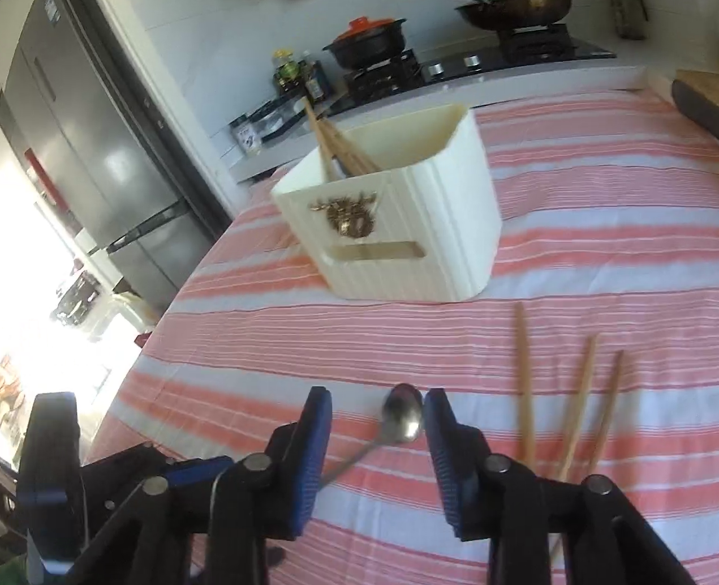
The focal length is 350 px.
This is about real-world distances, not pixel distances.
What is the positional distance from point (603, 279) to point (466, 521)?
233 mm

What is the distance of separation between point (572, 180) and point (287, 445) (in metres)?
0.37

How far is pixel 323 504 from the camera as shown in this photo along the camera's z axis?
19.6 cm

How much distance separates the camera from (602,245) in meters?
0.24

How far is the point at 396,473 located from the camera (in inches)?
7.65

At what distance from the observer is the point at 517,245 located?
0.28 m

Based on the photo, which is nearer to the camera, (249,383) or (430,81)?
(249,383)

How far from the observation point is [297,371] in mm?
295

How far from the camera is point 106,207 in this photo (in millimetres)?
1071

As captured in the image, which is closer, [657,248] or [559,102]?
[657,248]

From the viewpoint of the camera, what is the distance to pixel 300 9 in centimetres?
94.0

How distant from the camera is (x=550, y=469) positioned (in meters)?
0.15

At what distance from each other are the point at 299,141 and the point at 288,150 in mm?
43

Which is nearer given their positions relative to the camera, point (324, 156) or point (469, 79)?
point (324, 156)

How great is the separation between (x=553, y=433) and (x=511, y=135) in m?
0.44

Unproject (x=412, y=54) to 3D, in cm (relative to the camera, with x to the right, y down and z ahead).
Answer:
(14.6, -70.7, 84.9)

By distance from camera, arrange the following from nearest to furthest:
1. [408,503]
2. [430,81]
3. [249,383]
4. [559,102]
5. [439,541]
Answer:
[439,541] → [408,503] → [249,383] → [559,102] → [430,81]

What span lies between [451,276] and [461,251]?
2.3 cm

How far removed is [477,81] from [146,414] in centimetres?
76.9

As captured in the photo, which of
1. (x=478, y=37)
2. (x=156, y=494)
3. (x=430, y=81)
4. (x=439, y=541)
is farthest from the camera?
(x=478, y=37)

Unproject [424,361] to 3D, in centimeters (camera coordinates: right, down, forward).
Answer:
(4.7, 5.0, 24.7)

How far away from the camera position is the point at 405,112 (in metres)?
0.63

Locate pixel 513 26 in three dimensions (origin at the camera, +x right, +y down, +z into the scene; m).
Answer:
(0.350, -0.629, 0.577)
